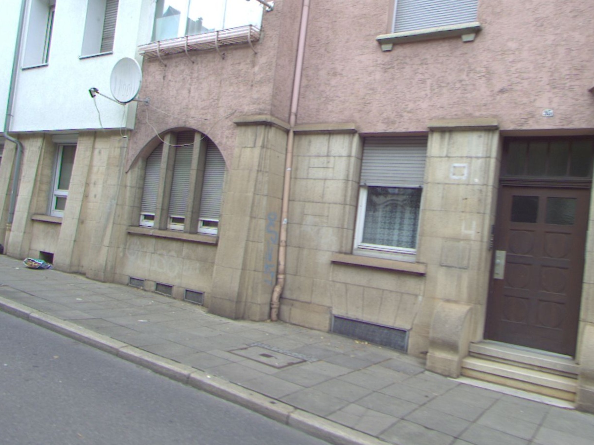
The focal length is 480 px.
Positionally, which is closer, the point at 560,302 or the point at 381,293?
the point at 560,302

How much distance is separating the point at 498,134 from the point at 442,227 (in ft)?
4.69

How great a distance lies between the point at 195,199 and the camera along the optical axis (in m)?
8.96

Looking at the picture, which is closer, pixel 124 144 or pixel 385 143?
pixel 385 143

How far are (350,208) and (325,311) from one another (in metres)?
1.62

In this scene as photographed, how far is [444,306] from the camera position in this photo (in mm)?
6220

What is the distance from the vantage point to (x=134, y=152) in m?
9.90

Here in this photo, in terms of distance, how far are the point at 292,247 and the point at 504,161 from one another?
3.59 meters

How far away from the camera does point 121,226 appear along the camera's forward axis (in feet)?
32.7

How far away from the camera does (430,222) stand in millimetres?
6754

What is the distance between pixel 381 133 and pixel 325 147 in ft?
3.13

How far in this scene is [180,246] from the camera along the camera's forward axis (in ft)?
29.5

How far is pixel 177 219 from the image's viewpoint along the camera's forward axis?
9927 millimetres

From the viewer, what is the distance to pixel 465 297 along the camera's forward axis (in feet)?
20.9

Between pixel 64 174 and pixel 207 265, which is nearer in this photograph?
pixel 207 265

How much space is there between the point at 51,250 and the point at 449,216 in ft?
29.5

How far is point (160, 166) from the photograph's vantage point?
986 cm

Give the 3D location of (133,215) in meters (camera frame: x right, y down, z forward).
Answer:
(-3.23, -0.13, 9.91)

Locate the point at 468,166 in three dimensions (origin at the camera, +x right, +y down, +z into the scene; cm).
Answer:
(238, -75, 652)

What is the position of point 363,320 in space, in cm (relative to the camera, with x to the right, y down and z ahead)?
(102, 143, 719)

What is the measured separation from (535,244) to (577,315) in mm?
1011

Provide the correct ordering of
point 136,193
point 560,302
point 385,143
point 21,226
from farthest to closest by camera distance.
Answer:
1. point 21,226
2. point 136,193
3. point 385,143
4. point 560,302

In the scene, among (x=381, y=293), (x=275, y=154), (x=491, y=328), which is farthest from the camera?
(x=275, y=154)
